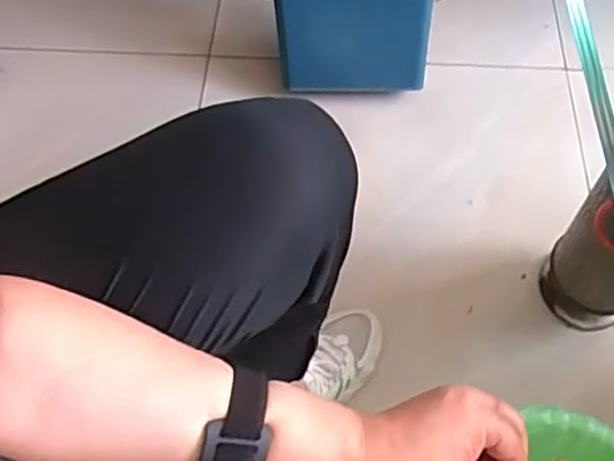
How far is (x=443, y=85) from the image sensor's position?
101.1 centimetres

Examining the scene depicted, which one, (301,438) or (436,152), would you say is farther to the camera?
(436,152)

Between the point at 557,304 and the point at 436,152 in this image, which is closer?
the point at 557,304

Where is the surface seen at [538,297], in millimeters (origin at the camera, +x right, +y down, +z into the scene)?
(316, 90, 864)

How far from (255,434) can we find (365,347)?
1.430 feet

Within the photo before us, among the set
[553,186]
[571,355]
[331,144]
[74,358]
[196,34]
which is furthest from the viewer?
[196,34]

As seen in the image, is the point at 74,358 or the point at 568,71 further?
the point at 568,71

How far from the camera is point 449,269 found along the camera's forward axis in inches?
34.75

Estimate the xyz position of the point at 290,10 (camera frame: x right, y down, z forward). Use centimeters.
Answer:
(-2.3, -34.0, 99.0)

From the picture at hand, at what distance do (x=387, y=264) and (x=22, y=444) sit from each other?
597 millimetres

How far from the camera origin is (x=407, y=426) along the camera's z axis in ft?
1.29

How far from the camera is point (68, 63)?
1098 mm

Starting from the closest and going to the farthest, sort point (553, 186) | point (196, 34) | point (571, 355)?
point (571, 355) → point (553, 186) → point (196, 34)

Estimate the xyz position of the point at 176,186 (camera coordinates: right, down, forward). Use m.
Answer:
(-0.081, -0.029, 0.425)

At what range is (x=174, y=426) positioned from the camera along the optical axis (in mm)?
366

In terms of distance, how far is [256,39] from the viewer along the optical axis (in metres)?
1.07

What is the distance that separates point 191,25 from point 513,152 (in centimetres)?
59.3

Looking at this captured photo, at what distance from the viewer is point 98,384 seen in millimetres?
359

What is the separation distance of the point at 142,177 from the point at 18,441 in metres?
0.17

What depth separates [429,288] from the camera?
0.87m

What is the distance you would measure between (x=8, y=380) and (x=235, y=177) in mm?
161

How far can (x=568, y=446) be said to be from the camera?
57.9 centimetres

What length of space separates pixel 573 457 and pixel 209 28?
2.879 feet
